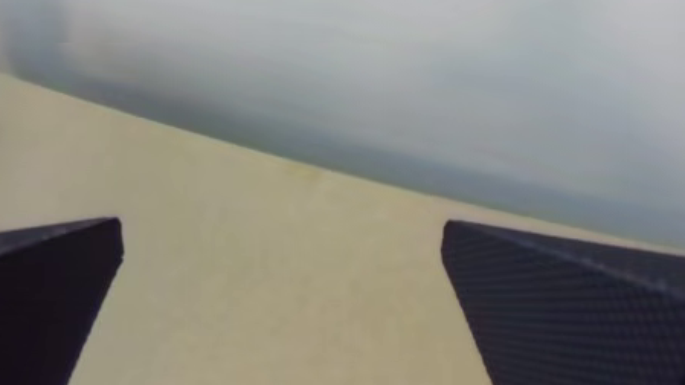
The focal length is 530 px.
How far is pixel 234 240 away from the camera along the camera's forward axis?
1.666 ft

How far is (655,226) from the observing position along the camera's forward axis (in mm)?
603

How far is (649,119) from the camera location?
1.653 ft

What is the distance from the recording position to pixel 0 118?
64.5 centimetres

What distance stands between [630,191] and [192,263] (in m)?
0.509

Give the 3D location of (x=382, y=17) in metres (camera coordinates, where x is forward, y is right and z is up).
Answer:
(0.543, 0.045, 0.187)

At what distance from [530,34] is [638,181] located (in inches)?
9.36

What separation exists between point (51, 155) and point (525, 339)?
65.2 cm

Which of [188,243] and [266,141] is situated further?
[266,141]

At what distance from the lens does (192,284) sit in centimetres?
47.4

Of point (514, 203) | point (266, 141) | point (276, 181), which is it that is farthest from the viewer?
point (266, 141)

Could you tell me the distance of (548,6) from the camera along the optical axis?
1.513 ft

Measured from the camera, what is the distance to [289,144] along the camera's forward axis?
0.754m

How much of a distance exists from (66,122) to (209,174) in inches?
9.59

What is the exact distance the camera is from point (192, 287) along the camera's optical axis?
1.545ft

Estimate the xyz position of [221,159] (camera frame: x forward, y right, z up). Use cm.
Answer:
(57.9, -13.5, 3.6)

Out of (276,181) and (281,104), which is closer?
(276,181)

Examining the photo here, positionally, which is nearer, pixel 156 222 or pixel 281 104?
pixel 156 222

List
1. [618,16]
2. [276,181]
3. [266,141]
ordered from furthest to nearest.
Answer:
[266,141] > [276,181] > [618,16]

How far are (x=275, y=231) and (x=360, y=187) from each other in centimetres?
10.1

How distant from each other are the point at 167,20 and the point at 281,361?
49.0 centimetres

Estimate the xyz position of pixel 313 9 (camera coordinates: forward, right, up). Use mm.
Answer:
(568, -31, 206)

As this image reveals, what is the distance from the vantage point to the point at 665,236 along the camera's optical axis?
0.607 meters
